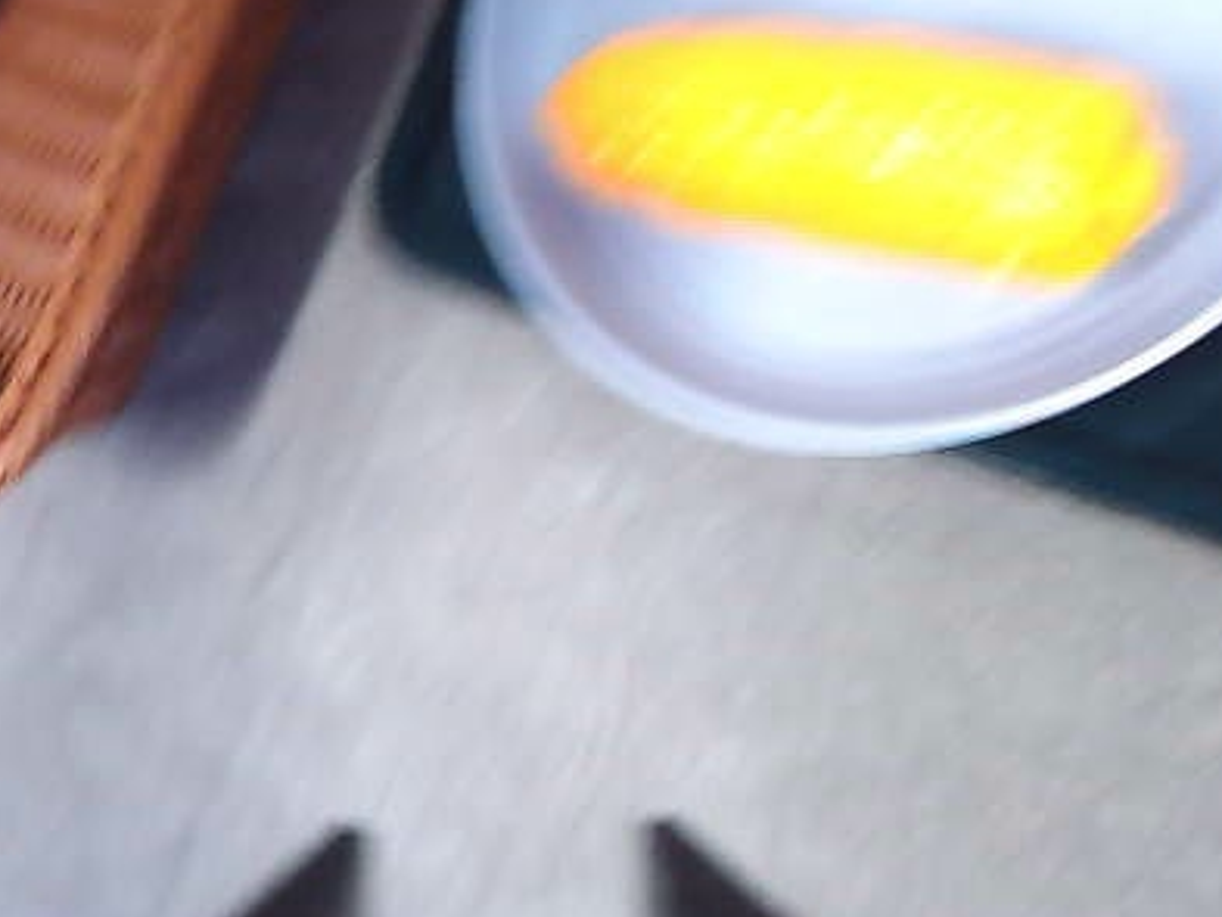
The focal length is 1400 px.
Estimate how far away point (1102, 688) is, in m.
0.29
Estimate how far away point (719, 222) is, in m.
0.31
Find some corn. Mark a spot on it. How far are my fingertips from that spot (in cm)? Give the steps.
Where the fingertips would meet: pixel (508, 863), depth ≈ 12.3 cm
Corn: pixel (1021, 166), depth ≈ 26.2 cm
Forward = object depth - fingertip depth = 26.2 - 12.3 = 13.9 cm
Right of the fingertips ≈ 9.6 cm
Down from the fingertips ≈ -9.7 cm
Distance = √(forward² + right² + down²) = √(13.9² + 9.6² + (-9.7)²) = 19.5 cm
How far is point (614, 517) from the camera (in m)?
0.34
